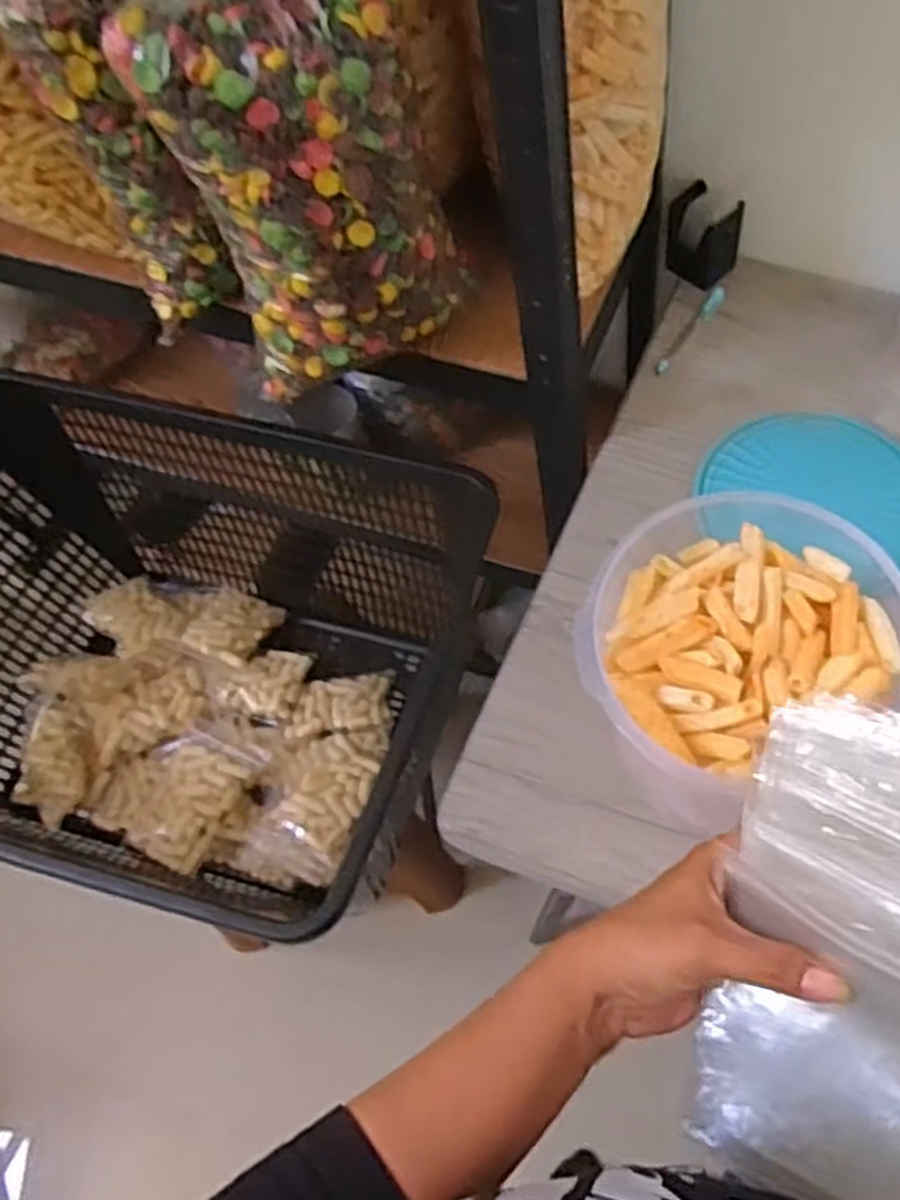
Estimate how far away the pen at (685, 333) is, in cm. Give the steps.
Opposite edges: (723, 286), (657, 375)
True size across the line of sight ~ 11.5 cm
Size in the image = sqrt((723 - 657)**2 + (375 - 286)**2) = 111 px
Focal length ~ 900 px
Depth = focal length * true size / size in the image = 900 * 11.5 / 111 = 93.2 cm
